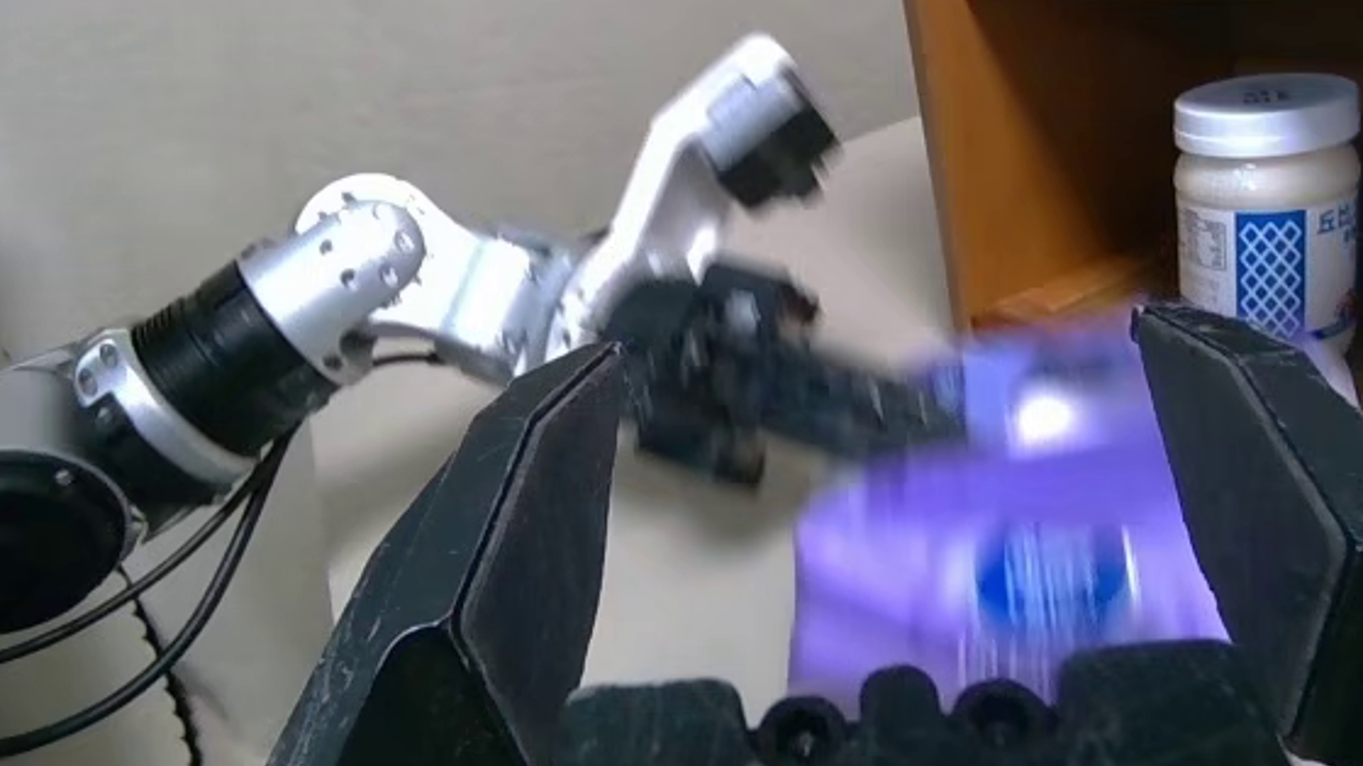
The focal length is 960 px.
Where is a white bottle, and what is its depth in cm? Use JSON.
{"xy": [1266, 167], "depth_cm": 28.3}
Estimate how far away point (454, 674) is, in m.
0.069
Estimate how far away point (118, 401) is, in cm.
29.9
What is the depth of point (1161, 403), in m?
0.105
